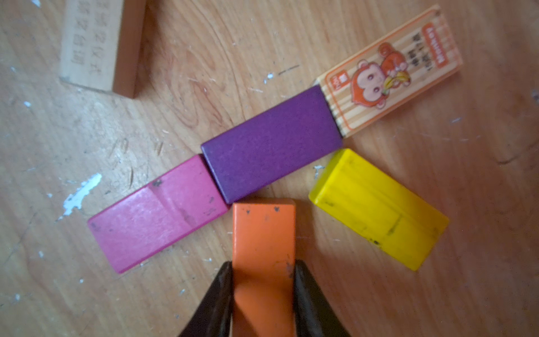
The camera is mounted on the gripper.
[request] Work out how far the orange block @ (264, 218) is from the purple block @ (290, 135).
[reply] approx. 1.5 inches
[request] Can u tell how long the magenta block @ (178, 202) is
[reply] approx. 2.4 inches
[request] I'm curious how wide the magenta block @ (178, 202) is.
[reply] approx. 1.1 inches
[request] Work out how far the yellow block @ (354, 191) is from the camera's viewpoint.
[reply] approx. 3.5 inches
